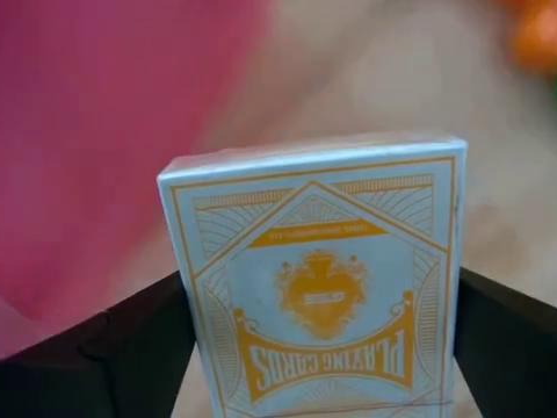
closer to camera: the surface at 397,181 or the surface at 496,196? The surface at 397,181
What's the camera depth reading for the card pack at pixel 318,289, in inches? About 3 in
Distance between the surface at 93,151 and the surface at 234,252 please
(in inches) About 6 in
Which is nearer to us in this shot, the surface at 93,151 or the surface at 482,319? The surface at 482,319
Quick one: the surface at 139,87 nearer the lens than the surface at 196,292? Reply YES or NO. NO
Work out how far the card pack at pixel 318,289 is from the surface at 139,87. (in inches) About 6 in
